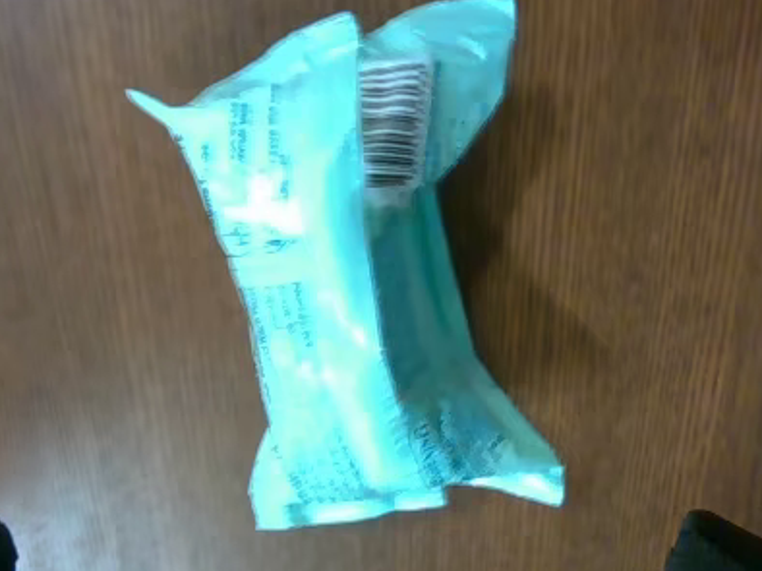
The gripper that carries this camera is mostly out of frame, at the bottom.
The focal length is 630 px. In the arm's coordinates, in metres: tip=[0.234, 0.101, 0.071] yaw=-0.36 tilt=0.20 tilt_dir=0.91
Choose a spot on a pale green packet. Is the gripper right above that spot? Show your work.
Pale green packet: pixel (395, 422)
Going straight down, the gripper lands at: (349, 441)
Error right in the picture ≈ 0.009 m
Error up in the picture ≈ 0.004 m
Picture right, in the arm's axes = (cos(yaw), sin(yaw)) = (cos(-0.36), sin(-0.36)) = (0.936, -0.352)
Picture up, in the arm's axes = (-sin(yaw), cos(yaw)) = (0.352, 0.936)
Move = error right × picture right + error up × picture up = 0.009 × (0.936, -0.352) + 0.004 × (0.352, 0.936) = (0.010, 0.001) m
New position = tip + move = (0.234, 0.101) + (0.010, 0.001) = (0.244, 0.102) m
Length of the move = √(0.010² + 0.001²) = 0.010 m
Lined up (within 0.02 m)? 0.010 < 0.02, so yes
